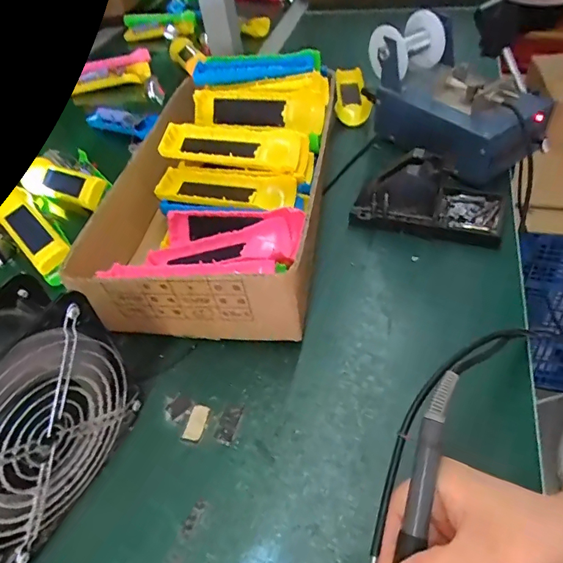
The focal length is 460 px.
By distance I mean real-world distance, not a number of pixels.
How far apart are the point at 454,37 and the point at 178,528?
24.84 inches

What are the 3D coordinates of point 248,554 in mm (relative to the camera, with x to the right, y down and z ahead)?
(-23, 186, 311)

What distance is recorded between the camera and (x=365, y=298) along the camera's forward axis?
453 millimetres

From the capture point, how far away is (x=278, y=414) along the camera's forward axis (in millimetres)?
377

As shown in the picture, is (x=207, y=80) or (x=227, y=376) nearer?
(x=227, y=376)

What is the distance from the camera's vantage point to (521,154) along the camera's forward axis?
0.53 metres

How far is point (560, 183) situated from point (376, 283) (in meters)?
0.80

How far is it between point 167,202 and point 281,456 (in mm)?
304

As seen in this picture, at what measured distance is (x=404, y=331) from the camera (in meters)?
0.42

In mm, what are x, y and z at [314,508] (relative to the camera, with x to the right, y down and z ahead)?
(24, 162, 327)

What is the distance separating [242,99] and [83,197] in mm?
231

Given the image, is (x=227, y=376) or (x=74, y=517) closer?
(x=74, y=517)

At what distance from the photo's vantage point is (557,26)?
119.8 cm

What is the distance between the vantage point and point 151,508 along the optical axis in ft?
1.11

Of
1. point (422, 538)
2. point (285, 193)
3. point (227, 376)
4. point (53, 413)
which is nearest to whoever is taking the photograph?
point (422, 538)

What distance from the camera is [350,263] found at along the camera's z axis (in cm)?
48.5

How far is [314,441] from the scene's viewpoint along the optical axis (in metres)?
0.36

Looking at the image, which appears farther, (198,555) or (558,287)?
(558,287)

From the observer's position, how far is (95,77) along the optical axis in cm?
87.3

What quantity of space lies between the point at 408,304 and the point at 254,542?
0.25 meters

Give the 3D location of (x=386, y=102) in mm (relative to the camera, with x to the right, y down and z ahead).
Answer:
(136, -232, 592)

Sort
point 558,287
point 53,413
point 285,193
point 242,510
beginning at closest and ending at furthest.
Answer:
point 53,413 → point 242,510 → point 285,193 → point 558,287

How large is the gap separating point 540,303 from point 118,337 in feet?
2.80
